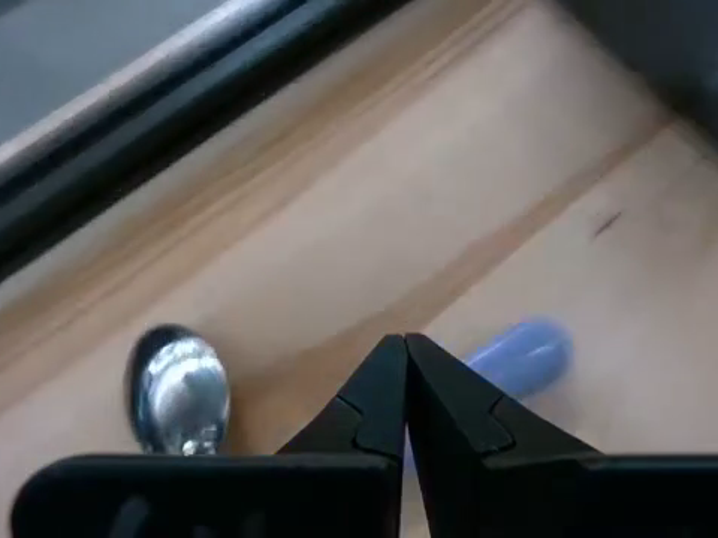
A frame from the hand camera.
Quick one: depth of the surface at column 124, row 389 in cm? Roughly is fine. -> 13 cm or so.
Quick one: depth of the surface at column 669, row 159 in cm? Roughly is fine. -> 15 cm or so.
Quick one: depth of the surface at column 658, row 245 in cm? Roughly is fine. -> 14 cm or so.
Quick one: depth of the surface at column 450, row 148 in cm? Roughly is fine. -> 16 cm or so.
